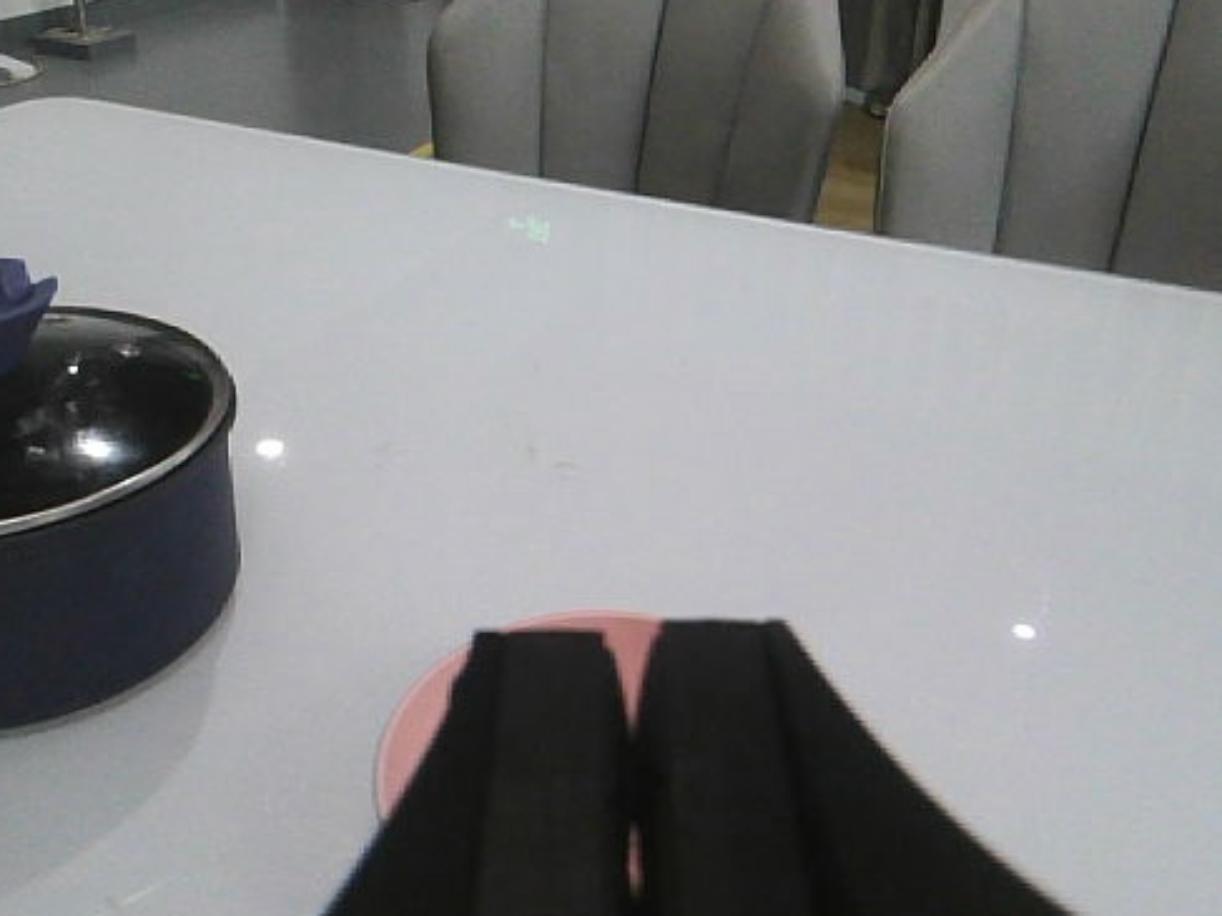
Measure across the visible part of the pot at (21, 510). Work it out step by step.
Actual size ≈ 16.5 cm
Edges: (22, 267), (22, 724)
Apparent size = 724 − 267 = 457 px
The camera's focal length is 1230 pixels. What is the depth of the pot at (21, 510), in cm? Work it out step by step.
Depth = focal length × actual size / apparent size = 1230 × 16.5 / 457 = 44.4 cm
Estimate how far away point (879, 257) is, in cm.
86.1
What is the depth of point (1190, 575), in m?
0.550
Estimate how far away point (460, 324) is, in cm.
75.6
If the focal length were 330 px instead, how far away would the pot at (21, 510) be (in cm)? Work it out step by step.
Depth = focal length × actual size / apparent size = 330 × 16.5 / 457 = 11.9 cm
